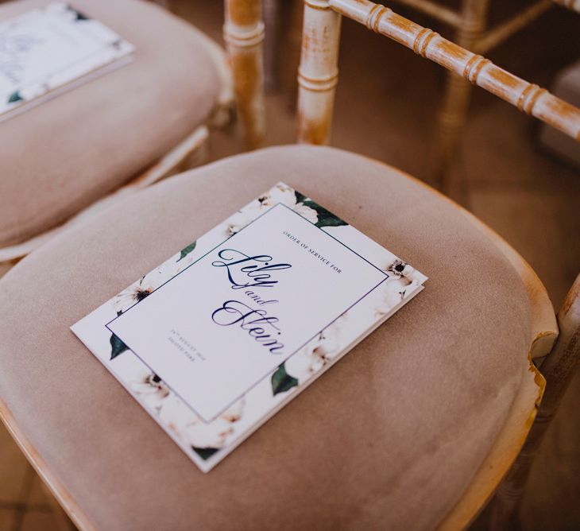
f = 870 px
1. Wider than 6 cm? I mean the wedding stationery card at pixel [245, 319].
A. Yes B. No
A
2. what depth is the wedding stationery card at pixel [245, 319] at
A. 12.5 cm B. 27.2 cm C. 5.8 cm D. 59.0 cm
D
